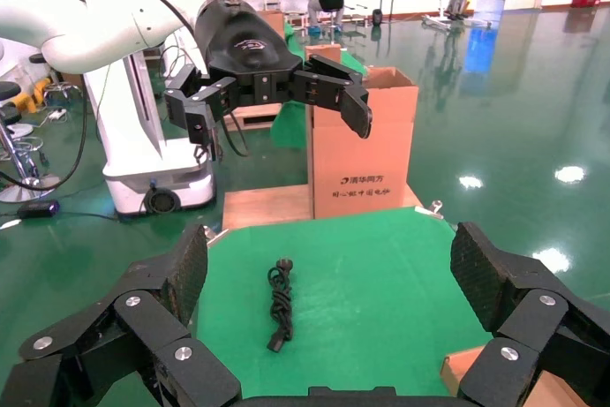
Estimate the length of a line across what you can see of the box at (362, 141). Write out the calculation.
Physical size ≈ 43.0 cm
Endpoints: (309, 143), (411, 141)
Apparent size = √((411 − 309)² + (143 − 141)²) = 102 px
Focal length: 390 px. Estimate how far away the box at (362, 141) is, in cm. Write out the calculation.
Depth = focal length × physical size ÷ apparent size = 390 × 43.0 ÷ 102 = 164.4 cm
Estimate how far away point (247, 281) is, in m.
0.82
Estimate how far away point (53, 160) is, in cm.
298.2
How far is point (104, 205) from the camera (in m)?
2.41
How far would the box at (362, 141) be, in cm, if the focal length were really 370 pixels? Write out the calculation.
Depth = focal length × physical size ÷ apparent size = 370 × 43.0 ÷ 102 = 156.0 cm
